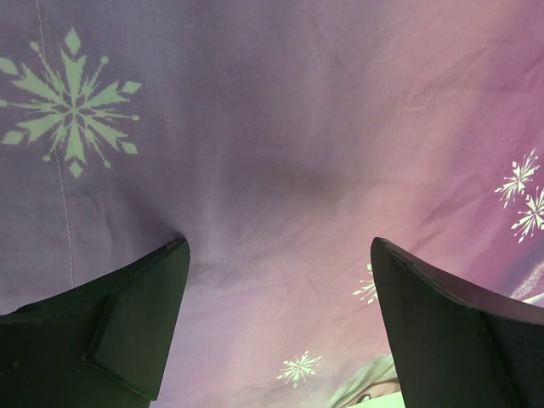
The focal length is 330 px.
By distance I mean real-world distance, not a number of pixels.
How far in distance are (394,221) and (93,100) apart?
15.3 centimetres

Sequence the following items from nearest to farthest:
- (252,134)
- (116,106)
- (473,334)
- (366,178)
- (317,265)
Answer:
(473,334)
(116,106)
(252,134)
(366,178)
(317,265)

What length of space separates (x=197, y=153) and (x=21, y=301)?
9.8cm

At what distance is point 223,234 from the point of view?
0.153m

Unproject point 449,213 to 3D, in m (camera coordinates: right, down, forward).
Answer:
(0.102, 0.005, 0.195)

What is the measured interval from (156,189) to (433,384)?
11.3 centimetres

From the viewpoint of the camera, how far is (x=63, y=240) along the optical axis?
0.424 ft

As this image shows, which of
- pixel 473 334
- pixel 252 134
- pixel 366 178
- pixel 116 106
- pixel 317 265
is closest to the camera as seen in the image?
pixel 473 334

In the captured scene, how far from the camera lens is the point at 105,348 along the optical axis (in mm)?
80

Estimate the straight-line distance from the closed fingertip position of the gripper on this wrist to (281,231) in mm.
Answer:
15

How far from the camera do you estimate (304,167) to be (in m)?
0.147

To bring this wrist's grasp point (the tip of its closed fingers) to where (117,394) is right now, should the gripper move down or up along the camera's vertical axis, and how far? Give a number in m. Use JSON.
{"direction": "down", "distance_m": 0.031}

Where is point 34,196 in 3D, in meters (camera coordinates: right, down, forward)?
(-0.086, -0.003, 0.117)

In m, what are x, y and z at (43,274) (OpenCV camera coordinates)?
(-0.095, 0.029, 0.134)

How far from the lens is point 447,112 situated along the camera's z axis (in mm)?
157

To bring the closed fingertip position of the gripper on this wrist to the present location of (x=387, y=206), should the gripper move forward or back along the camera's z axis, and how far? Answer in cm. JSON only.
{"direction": "forward", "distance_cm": 2.7}

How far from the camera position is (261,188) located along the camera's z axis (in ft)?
0.479

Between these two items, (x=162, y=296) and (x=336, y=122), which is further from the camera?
(x=336, y=122)

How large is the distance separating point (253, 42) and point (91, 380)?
0.109 metres

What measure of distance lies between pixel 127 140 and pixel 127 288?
5.4cm

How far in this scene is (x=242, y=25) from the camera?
0.361ft

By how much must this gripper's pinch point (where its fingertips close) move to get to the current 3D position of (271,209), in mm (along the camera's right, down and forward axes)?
(-3, -17, 5)

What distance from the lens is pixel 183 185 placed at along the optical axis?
0.438ft

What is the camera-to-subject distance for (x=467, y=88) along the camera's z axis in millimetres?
153

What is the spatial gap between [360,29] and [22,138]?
124mm

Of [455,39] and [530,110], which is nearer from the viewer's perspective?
[455,39]

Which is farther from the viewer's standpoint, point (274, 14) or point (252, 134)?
point (252, 134)
